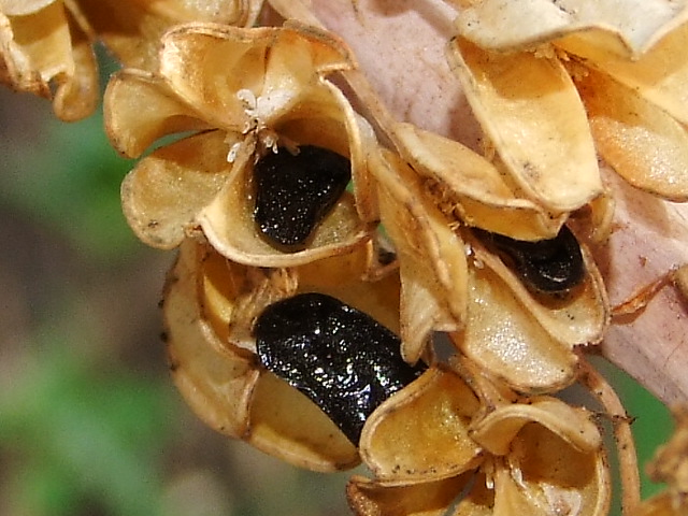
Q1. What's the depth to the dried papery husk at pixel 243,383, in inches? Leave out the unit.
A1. 3.1

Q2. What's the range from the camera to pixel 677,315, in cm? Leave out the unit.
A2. 7.2

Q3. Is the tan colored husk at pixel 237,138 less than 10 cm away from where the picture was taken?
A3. yep

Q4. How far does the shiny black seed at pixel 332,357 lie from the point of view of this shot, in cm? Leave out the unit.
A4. 7.4

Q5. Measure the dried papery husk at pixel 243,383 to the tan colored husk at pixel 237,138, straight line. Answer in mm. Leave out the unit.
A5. 12

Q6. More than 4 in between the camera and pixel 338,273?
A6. nope

